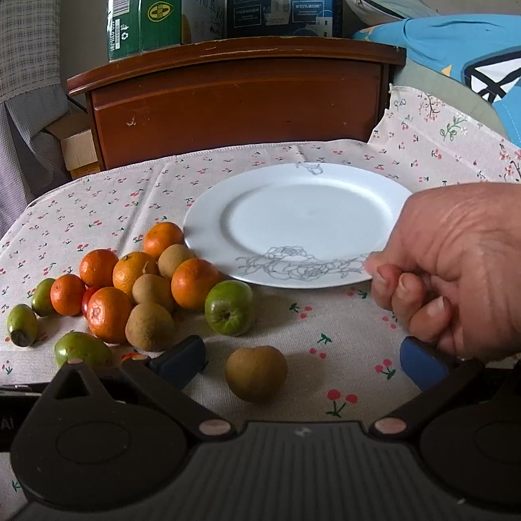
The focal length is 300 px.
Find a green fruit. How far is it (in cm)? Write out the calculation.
Location: (229, 308)
Endpoints: (229, 280), (229, 335)
Apparent size = 335 - 280 = 55 px
Actual size ~ 2.9 cm
Distance from the camera = focal length * actual size / apparent size = 300 * 2.9 / 55 = 15.8 cm
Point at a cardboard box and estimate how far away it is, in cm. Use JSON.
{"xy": [247, 17], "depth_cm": 44.6}
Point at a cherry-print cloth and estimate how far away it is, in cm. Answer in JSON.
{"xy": [338, 342], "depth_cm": 15.6}
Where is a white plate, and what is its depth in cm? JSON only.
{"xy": [302, 225], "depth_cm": 24.2}
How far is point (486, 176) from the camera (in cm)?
24.2
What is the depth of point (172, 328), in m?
0.147
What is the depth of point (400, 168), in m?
0.354
